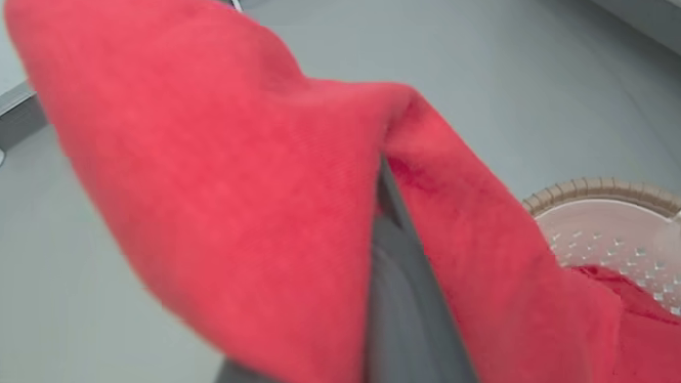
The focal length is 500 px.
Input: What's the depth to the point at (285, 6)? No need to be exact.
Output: Roughly 620 millimeters.
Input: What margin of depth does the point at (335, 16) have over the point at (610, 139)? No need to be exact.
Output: Something like 136 millimeters.
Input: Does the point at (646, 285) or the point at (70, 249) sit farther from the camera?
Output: The point at (70, 249) is the farther one.
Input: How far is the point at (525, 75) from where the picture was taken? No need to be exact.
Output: Around 508 millimeters.
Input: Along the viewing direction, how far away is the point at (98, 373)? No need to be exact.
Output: It's roughly 455 millimeters from the lens.
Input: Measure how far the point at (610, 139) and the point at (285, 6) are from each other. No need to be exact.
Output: Around 410 millimeters, point to point.
